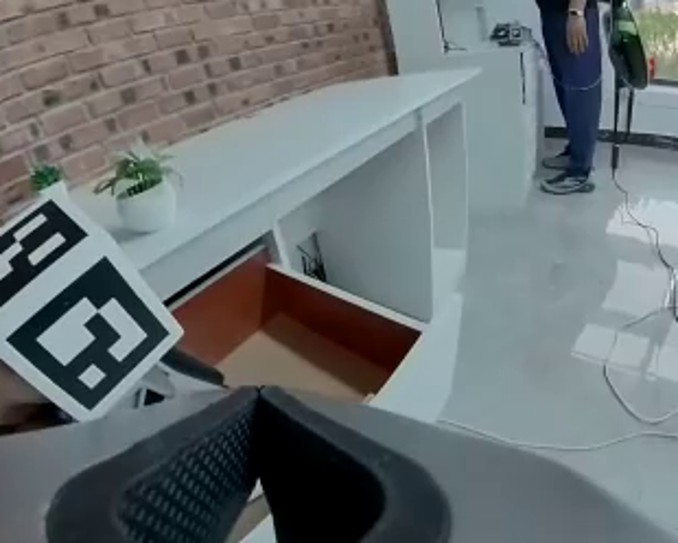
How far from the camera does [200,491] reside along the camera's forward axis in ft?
0.243

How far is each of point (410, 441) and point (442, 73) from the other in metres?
1.114

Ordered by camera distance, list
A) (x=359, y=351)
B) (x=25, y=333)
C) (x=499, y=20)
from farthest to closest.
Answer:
1. (x=499, y=20)
2. (x=359, y=351)
3. (x=25, y=333)

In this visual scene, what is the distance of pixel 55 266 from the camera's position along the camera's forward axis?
97mm

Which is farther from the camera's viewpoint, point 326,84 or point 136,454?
point 326,84

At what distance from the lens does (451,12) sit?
173.0 cm

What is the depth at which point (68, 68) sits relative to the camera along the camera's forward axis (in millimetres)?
516

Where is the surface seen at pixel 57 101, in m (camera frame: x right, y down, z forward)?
(-0.640, -0.387, 0.523)

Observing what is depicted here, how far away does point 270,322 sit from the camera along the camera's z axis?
0.540 meters

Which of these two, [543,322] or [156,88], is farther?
[543,322]

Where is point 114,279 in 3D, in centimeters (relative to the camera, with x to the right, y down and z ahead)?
(-9.0, 0.5, 11.4)

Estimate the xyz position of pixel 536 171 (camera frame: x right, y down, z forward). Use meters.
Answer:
(1.236, -0.567, 1.910)

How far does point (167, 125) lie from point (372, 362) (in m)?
0.797

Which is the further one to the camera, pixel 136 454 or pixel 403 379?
pixel 403 379

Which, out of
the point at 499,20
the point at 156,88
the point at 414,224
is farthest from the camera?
the point at 499,20

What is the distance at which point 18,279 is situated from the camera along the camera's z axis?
91mm

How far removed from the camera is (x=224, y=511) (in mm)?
85

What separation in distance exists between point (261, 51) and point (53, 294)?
1141mm

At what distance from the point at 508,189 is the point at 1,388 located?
6.073 ft

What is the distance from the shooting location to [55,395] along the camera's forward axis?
100mm

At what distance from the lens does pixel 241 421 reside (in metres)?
0.093

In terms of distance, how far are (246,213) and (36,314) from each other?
0.336 meters

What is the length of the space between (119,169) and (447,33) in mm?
2316
